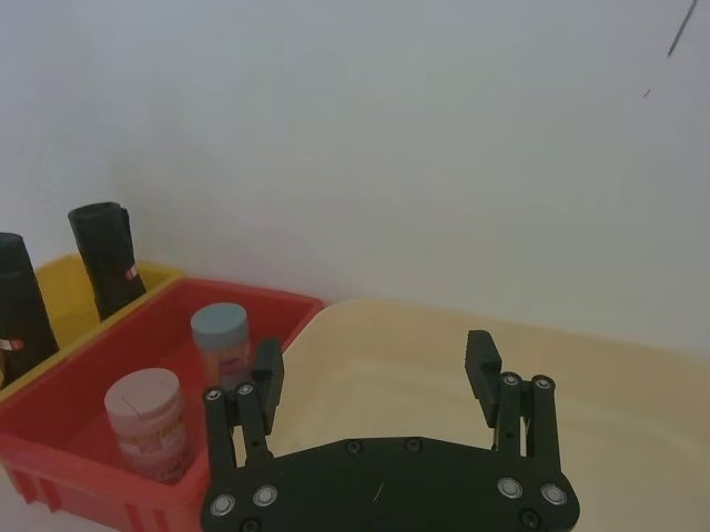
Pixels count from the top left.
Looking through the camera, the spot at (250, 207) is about 46 centimetres away.
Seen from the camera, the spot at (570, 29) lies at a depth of 29 centimetres.
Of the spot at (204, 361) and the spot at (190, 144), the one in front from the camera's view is the spot at (204, 361).
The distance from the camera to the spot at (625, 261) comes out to 34 centimetres.
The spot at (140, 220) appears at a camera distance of 52 centimetres.
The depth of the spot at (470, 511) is 10 centimetres.
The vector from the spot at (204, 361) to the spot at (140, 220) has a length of 22 centimetres.
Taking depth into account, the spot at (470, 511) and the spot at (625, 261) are 31 centimetres apart.
